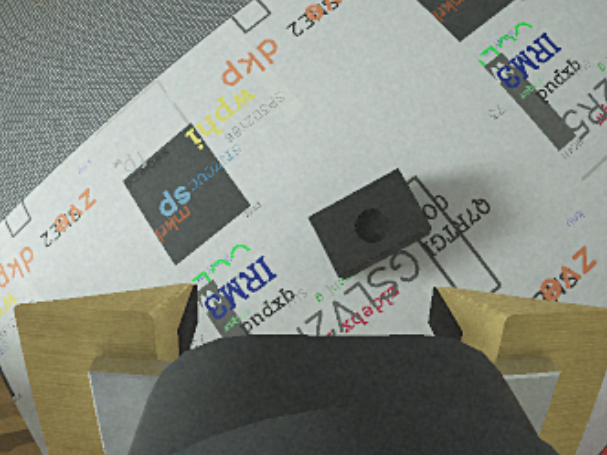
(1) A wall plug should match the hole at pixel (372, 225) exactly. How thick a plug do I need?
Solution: Around 2.3 centimeters
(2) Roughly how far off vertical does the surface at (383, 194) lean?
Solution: Around 90°
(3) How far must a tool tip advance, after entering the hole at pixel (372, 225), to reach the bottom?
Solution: Around 0.6 centimeters
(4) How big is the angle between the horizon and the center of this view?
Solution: Around 76°
